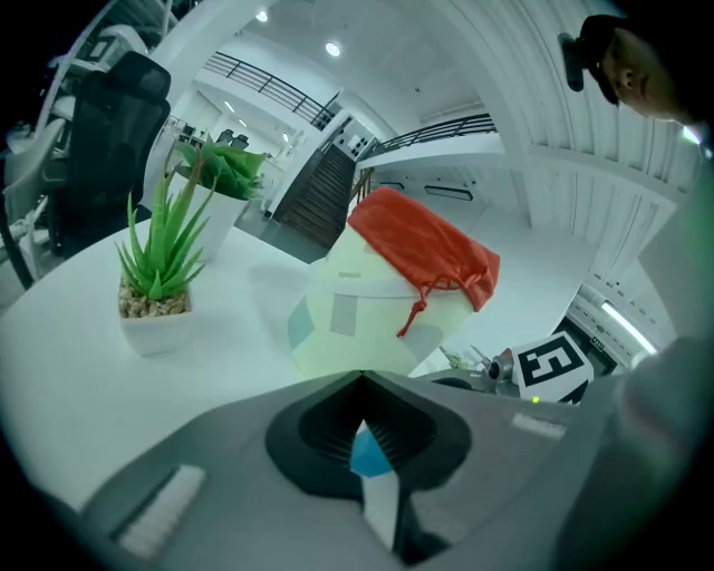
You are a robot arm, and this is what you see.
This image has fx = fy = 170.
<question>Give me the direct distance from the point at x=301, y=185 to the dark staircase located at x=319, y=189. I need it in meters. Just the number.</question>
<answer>1.05</answer>
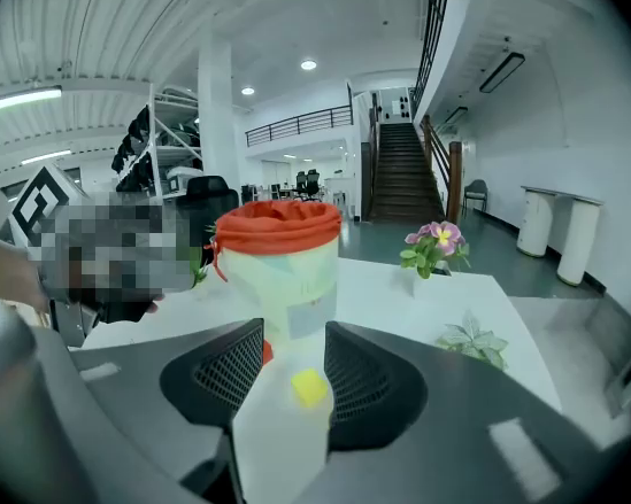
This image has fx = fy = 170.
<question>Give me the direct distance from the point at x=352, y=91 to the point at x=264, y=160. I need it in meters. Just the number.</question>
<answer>3.68</answer>
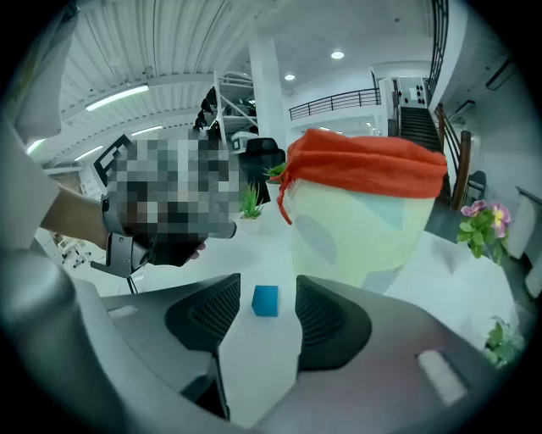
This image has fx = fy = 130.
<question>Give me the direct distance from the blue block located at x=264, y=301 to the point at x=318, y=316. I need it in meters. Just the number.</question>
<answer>0.09</answer>
